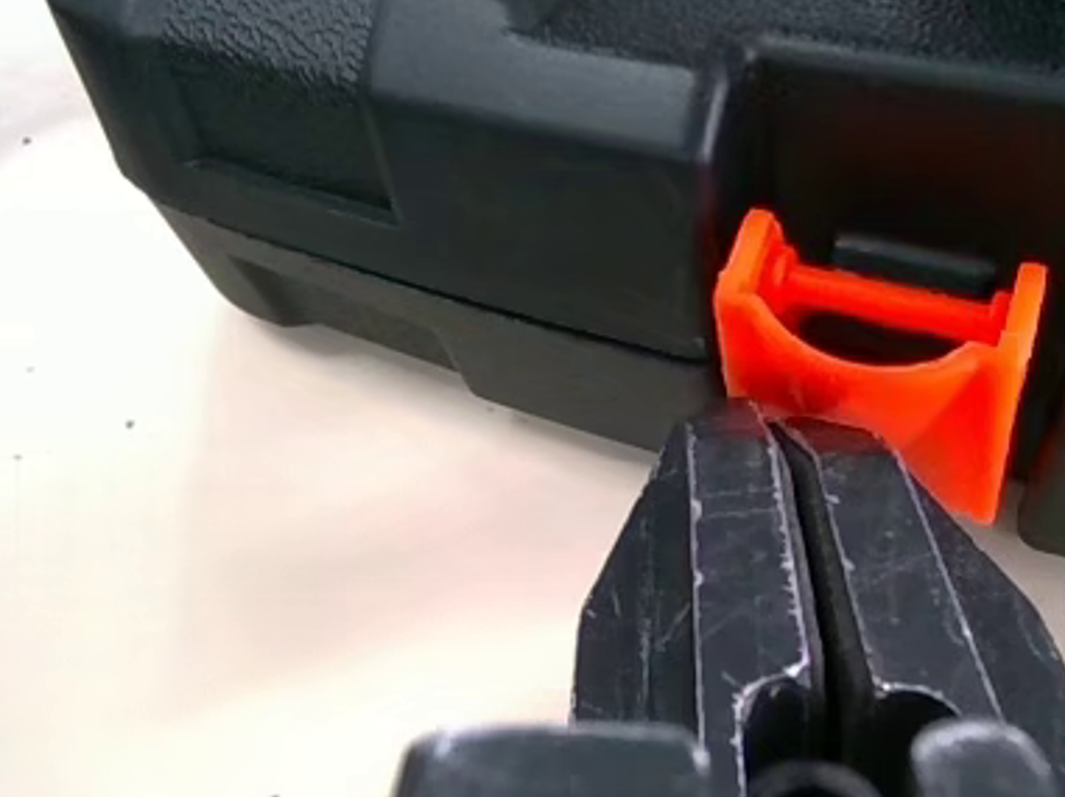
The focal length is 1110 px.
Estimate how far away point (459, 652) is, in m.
0.14
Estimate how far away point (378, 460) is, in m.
0.16
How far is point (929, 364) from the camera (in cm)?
10.4
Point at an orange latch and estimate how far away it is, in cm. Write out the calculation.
Position in the image: (943, 409)
Edge pixels: (719, 328), (1019, 394)
Size in the image = sqrt((1019 - 719)^2 + (394 - 328)^2) = 307 px
Actual size: about 2.9 cm
Depth = focal length * actual size / size in the image = 1110 * 2.9 / 307 = 10.5 cm
